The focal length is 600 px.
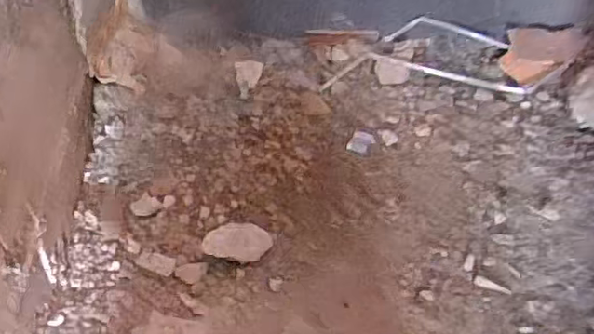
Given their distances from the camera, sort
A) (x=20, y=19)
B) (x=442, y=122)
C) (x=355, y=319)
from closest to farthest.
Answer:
1. (x=20, y=19)
2. (x=355, y=319)
3. (x=442, y=122)

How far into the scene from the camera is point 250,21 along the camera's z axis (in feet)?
4.433

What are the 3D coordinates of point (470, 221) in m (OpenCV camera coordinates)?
(0.289, 0.096, 1.078)

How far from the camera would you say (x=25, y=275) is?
779mm

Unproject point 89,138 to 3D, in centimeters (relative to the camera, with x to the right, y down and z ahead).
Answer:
(-40.7, -5.7, 113.4)

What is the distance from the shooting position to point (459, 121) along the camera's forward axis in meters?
1.237

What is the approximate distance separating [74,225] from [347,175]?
507mm

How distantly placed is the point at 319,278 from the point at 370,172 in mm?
262

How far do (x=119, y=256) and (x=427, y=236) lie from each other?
1.725ft

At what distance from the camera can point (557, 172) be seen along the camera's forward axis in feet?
3.767

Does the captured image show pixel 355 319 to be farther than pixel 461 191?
No

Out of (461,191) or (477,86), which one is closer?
(461,191)

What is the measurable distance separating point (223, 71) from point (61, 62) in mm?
407

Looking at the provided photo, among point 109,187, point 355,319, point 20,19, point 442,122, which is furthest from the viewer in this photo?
point 442,122

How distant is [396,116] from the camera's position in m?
1.245

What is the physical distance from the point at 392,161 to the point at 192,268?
43.7cm

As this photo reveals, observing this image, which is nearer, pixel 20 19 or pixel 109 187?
pixel 20 19

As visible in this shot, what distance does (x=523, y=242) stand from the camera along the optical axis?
3.467ft

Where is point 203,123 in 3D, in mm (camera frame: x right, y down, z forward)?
(-190, -87, 1195)

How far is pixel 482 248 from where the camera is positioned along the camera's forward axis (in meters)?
1.047

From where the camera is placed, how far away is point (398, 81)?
4.250ft

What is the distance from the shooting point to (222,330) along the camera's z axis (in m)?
0.878

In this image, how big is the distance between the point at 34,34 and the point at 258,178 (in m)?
0.470
